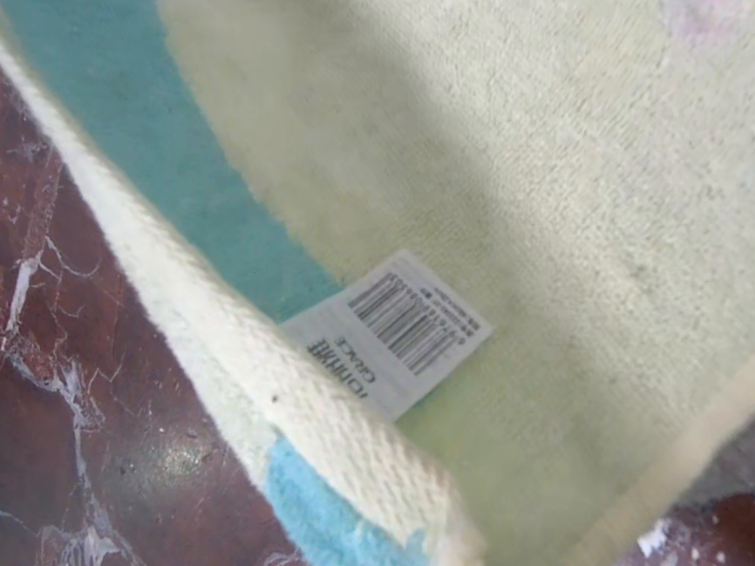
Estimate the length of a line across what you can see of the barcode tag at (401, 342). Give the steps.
True size: about 2.9 cm
Opposite edges: (346, 289), (441, 380)
Size in the image = sqrt((441 - 346)^2 + (380 - 289)^2) = 132 px
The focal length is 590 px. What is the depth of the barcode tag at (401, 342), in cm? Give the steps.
Distance = focal length * true size / size in the image = 590 * 2.9 / 132 = 13.0 cm
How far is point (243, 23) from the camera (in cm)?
17.2
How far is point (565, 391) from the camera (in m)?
0.13
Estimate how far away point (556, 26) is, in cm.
13.7
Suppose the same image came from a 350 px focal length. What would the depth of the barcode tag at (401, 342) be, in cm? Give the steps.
Distance = focal length * true size / size in the image = 350 * 2.9 / 132 = 7.7 cm
